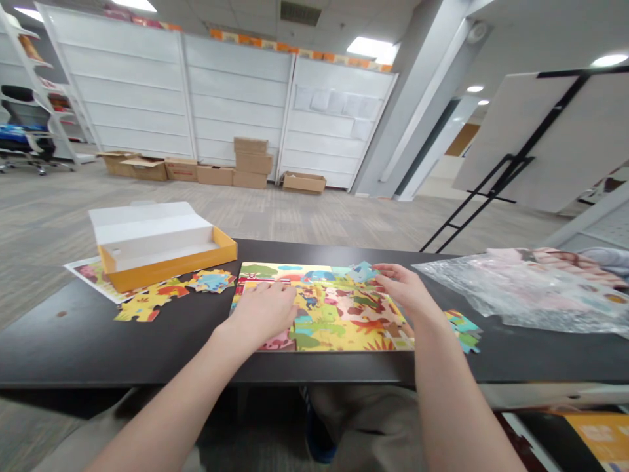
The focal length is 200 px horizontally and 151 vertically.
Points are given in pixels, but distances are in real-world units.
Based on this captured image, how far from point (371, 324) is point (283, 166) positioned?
295.8 centimetres

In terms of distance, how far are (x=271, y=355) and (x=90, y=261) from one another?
42.6 cm

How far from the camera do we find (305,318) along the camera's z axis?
13.27 inches

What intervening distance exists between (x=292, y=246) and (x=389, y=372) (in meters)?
1.324

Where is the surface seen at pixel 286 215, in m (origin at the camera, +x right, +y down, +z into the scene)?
(-0.285, -0.270, 2.036)

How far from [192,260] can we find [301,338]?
0.885 ft

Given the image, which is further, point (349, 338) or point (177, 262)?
point (177, 262)

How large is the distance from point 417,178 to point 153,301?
3676 mm

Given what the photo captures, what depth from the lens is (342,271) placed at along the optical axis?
481 millimetres

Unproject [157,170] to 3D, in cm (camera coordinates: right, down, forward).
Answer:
(-188.2, -104.7, 226.1)

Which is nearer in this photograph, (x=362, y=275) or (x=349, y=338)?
(x=349, y=338)

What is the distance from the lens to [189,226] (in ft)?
1.486

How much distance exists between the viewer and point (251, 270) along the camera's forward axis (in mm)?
422

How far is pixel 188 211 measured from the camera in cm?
51.6

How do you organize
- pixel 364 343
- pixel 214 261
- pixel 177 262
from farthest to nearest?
pixel 214 261 > pixel 177 262 > pixel 364 343

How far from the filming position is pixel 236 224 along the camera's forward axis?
5.504 ft

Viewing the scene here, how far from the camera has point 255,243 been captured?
4.899ft

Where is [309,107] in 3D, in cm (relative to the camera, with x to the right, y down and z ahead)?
(-6.3, -196.7, 241.4)

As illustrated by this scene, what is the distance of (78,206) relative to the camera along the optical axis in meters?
1.400

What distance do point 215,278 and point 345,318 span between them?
0.261 meters

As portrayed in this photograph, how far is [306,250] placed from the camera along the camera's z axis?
1644 millimetres

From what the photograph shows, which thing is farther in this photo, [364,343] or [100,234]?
[100,234]

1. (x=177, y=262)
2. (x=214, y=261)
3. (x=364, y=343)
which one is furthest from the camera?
(x=214, y=261)
